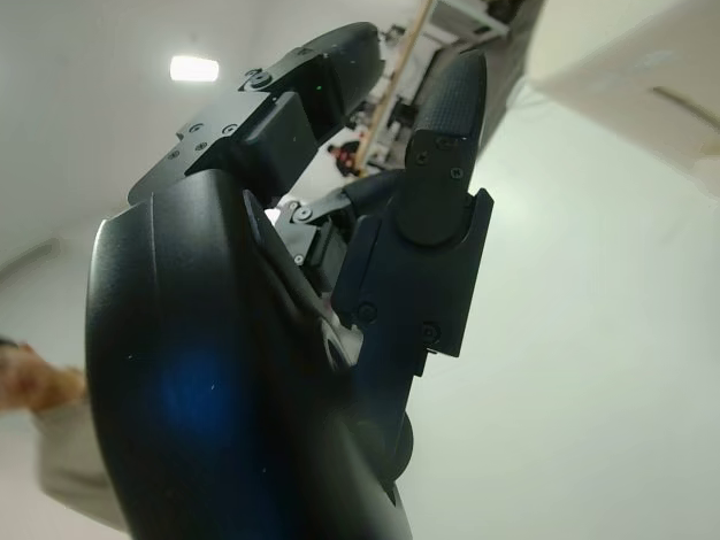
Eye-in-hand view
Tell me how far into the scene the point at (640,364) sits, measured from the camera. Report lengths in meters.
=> About 0.252 m
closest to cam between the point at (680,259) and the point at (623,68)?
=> The point at (623,68)
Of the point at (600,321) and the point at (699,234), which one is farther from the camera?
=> The point at (600,321)
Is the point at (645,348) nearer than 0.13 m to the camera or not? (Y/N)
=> N
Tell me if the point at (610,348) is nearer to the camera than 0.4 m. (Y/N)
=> Y
